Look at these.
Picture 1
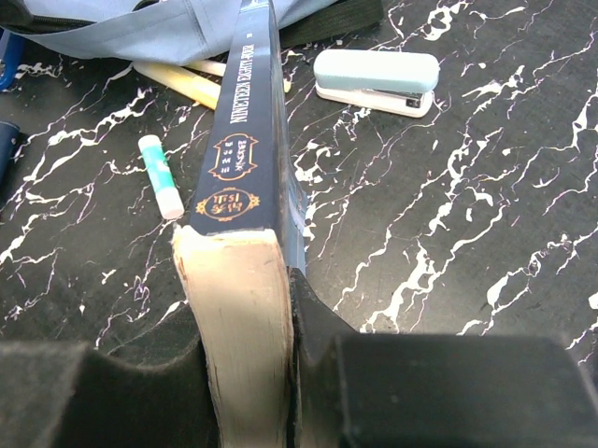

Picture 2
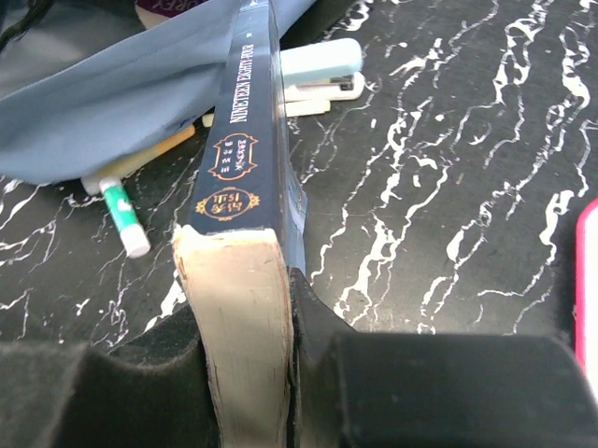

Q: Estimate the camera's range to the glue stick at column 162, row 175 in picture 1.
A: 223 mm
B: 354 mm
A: B
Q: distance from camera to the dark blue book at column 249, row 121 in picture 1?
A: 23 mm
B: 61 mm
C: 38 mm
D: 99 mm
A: D
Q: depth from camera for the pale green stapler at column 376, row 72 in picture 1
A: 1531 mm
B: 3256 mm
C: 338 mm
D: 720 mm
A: C
